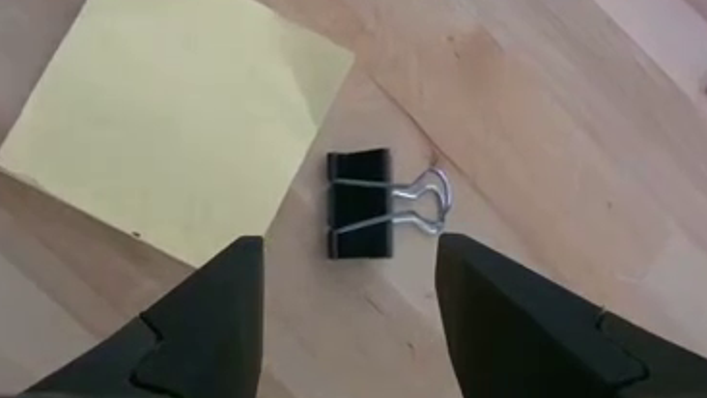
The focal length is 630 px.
What's the distance between the point at 580,346 and the point at 275,68 (mm)? A rough figure will do.
133 millimeters
Which lies at a shorter distance from the camera: the point at 275,68 or the point at 580,346?
The point at 580,346
How far back from the lens is the point at 321,302 (mm)? A rough figure will do.
193 millimeters
Identify the one closer to the camera: the point at 250,165 or the point at 565,337.
The point at 565,337
Looking at this photo, is the point at 165,315 or the point at 396,205 farther from where the picture was taken?
The point at 396,205
Find the distance between the point at 396,205 and the point at 565,337. Use mm. A rough figure will do.
132 millimeters
